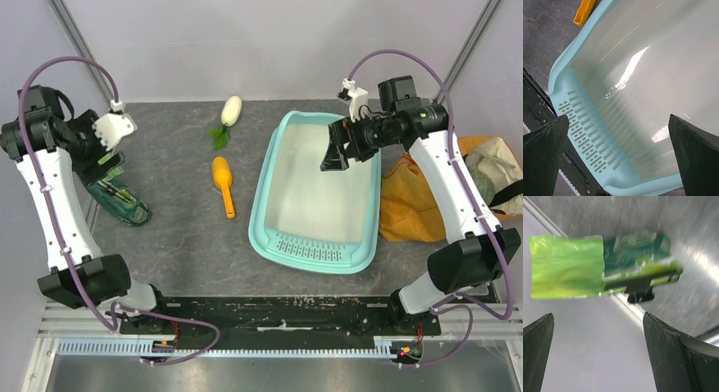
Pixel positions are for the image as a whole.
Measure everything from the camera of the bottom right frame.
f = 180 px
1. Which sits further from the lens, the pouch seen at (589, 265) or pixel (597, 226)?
pixel (597, 226)
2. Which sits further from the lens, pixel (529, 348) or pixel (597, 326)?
pixel (597, 326)
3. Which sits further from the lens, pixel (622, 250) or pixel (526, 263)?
pixel (526, 263)
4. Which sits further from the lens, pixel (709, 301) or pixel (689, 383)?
pixel (709, 301)
